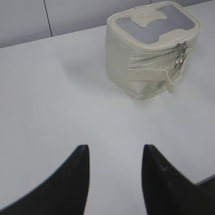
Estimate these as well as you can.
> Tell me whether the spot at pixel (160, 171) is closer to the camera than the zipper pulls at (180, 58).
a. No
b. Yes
b
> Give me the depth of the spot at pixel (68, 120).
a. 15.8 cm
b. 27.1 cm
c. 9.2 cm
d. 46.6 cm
d
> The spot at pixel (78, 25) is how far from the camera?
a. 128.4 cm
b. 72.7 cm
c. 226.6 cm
b
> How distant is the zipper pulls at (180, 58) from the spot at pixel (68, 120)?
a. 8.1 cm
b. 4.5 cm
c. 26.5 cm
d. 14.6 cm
c
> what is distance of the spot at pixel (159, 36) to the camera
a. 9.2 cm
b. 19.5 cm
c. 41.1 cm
c
